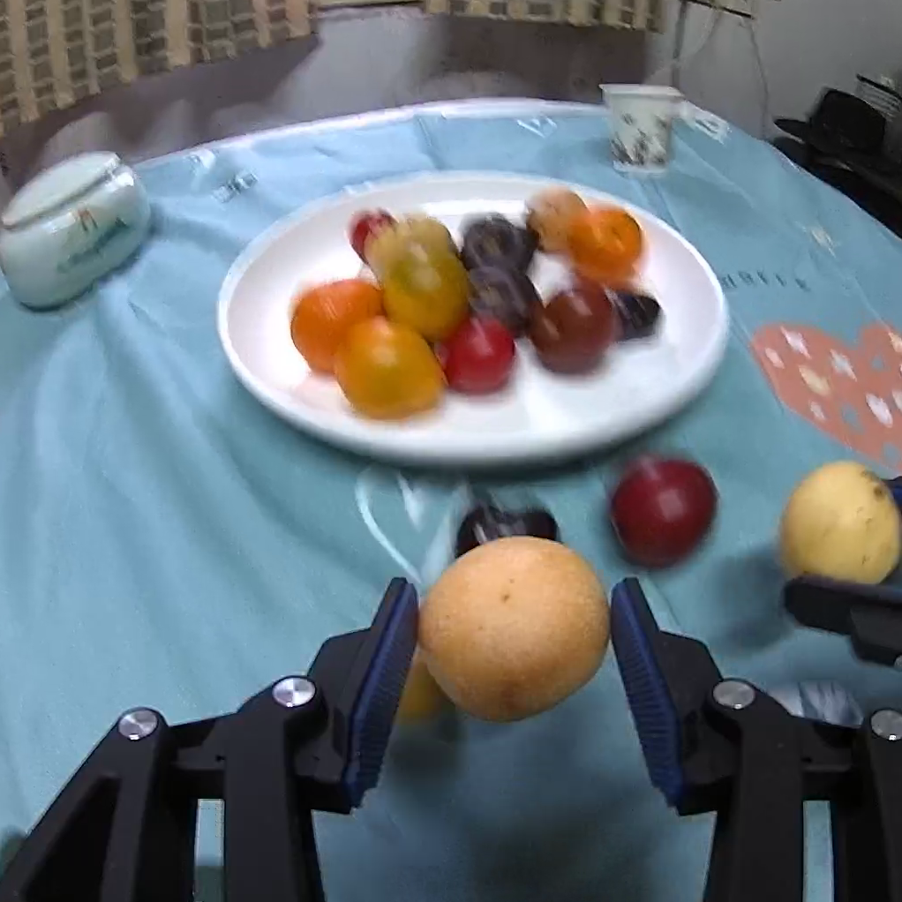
Of the small orange fruit @ x=323, y=315 or the paper cup @ x=642, y=112, which one would someone be wrong to call the one on the right in this photo?
the small orange fruit
From the camera's view, which side of the small orange fruit @ x=323, y=315 should you push, left or right, to slide it away from the paper cup @ x=642, y=112?
right
If a background remover erased everything farther away than the nearer of the paper cup @ x=642, y=112 and the pale yellow fruit @ x=514, y=626, would the paper cup @ x=642, y=112 be erased?
yes
Would the camera flash's light be stronger by the time it reached the paper cup @ x=642, y=112 than at the small orange fruit @ x=323, y=315?
no
Would pulling the white plate @ x=632, y=375 to the left bring it closer to the centre of the photo?
yes
